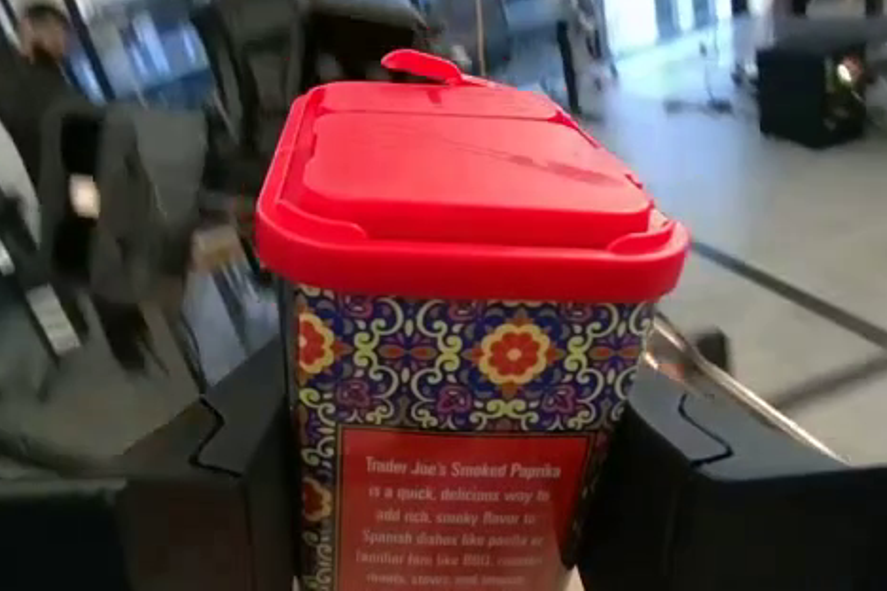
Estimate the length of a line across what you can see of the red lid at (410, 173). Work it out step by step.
Real span ≈ 4.0 cm
Opposite edges: (272, 167), (639, 184)
Span in the image = sqrt((639 - 272)^2 + (184 - 167)^2) = 367 px
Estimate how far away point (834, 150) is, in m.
2.99
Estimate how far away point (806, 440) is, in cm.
55.4
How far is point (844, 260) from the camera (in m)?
2.19
